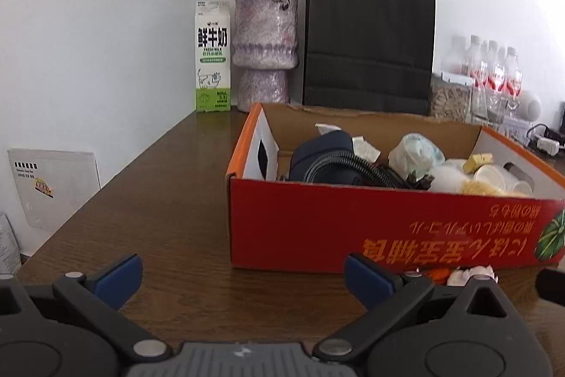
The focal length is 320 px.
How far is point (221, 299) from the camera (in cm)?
19.3
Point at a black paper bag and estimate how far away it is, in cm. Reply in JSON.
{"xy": [369, 41], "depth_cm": 53.2}
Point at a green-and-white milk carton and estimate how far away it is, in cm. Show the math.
Location: (211, 56)
Edge pixels: (195, 56), (230, 56)
Size in pixels = 230 - 195 = 35 px
Physical size: about 7.0 cm
Distance = focal length * physical size / size in pixels = 320 * 7.0 / 35 = 64.0 cm
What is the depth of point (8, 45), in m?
0.756
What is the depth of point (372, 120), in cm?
37.8
